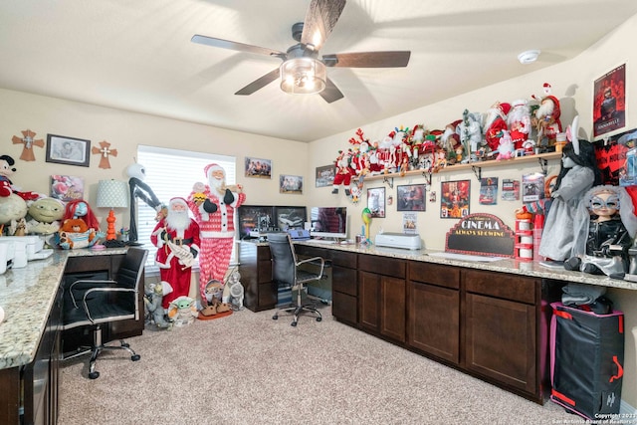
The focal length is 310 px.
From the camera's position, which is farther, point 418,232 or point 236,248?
point 236,248

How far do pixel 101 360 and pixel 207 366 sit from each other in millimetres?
885

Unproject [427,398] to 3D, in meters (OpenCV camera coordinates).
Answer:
(0.69, 1.18, 1.98)

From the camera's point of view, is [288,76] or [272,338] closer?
[288,76]

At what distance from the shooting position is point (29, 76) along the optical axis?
2.55 metres

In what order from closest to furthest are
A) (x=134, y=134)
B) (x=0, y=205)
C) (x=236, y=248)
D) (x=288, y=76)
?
(x=288, y=76), (x=0, y=205), (x=134, y=134), (x=236, y=248)

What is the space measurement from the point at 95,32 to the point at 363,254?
262 centimetres

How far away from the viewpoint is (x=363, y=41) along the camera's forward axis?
2.04 m

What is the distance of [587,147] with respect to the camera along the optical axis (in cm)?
197

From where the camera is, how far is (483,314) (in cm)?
216

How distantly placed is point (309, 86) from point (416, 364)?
7.18ft

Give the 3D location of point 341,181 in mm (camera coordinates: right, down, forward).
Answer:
(294, -387, 3920)

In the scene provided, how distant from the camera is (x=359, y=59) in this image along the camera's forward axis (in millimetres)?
1863

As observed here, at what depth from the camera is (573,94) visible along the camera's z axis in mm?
2246

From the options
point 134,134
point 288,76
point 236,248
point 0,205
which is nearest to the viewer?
point 288,76

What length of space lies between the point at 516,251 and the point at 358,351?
1502 millimetres

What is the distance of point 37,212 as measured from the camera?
2709 mm

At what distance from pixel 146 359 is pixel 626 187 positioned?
3453mm

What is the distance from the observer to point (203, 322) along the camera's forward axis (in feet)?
10.8

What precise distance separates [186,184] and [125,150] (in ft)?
2.35

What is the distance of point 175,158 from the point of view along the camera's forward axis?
3730 millimetres

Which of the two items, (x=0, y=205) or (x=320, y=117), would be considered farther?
(x=320, y=117)

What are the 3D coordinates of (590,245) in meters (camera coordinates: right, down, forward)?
(1.63, 0.20, 1.87)
